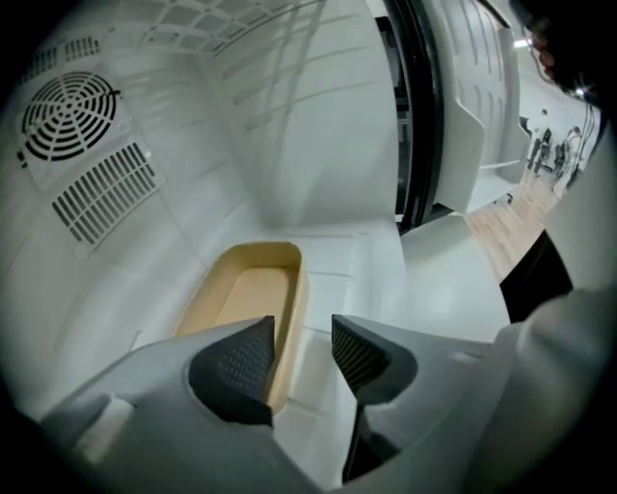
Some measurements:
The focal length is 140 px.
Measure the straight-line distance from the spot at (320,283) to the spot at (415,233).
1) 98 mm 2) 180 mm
2
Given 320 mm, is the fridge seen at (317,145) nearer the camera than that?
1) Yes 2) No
1
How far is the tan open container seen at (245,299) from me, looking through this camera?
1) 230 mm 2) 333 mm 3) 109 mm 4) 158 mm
4
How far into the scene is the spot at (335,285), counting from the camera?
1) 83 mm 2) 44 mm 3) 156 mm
3
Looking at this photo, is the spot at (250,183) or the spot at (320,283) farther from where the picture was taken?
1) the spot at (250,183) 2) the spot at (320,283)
1
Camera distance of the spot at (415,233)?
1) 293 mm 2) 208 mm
2
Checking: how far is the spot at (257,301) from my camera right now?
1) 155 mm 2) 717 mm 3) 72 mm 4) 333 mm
1
